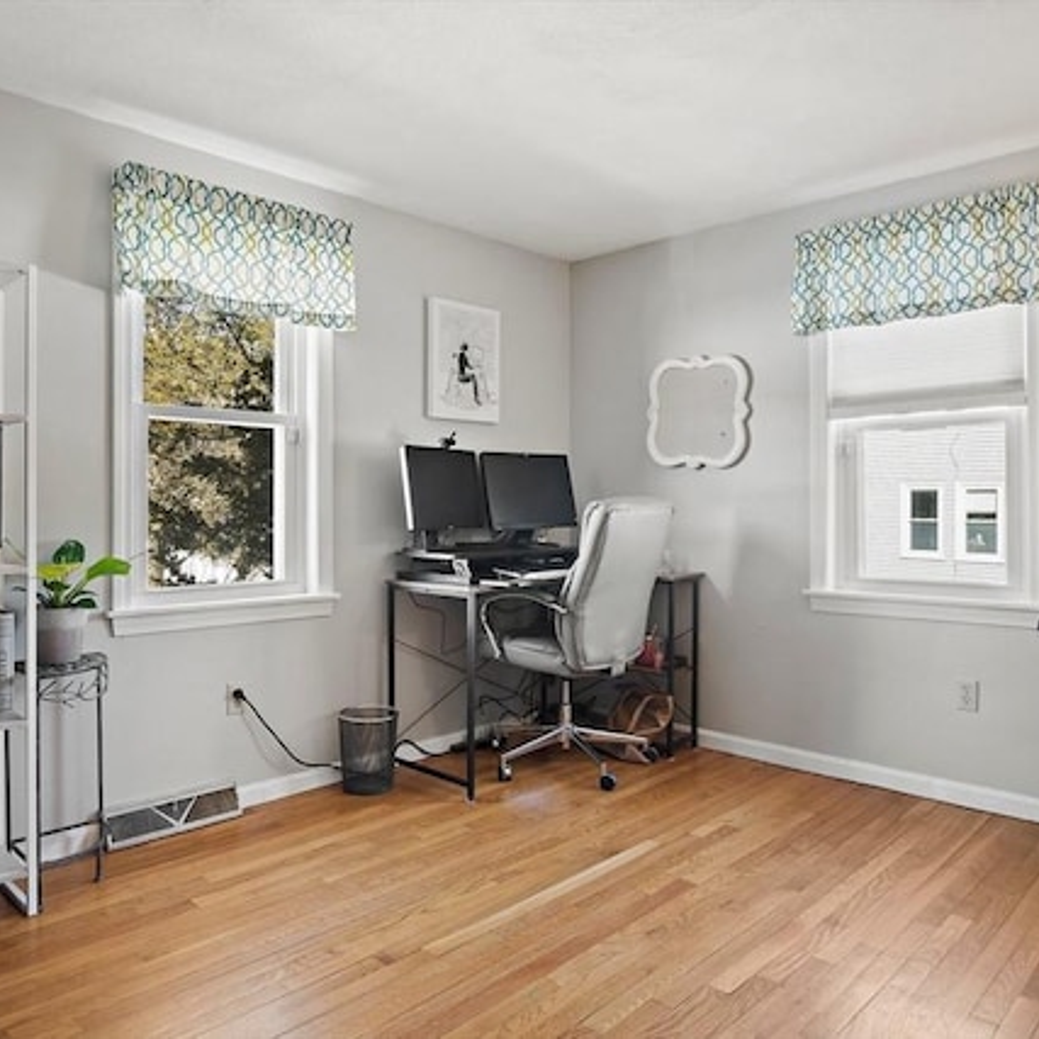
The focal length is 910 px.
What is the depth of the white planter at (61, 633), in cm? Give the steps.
Edge pixels: (63, 607), (63, 665)
True size ≈ 17.1 cm
Size in the image = 665 - 607 = 58 px
Depth = focal length · true size / size in the image = 910 · 17.1 / 58 = 268.3 cm
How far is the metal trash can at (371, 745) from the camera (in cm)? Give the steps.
Edge pixels: (367, 706), (367, 795)
True size ≈ 34.8 cm
Size in the image = 795 - 706 = 89 px
Depth = focal length · true size / size in the image = 910 · 34.8 / 89 = 355.8 cm
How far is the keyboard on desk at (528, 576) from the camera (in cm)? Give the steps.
Edge pixels: (496, 578), (567, 576)
True size ≈ 29.1 cm
Size in the image = √((567 - 496)² + (578 - 576)²) = 71 px
Depth = focal length · true size / size in the image = 910 · 29.1 / 71 = 373.0 cm
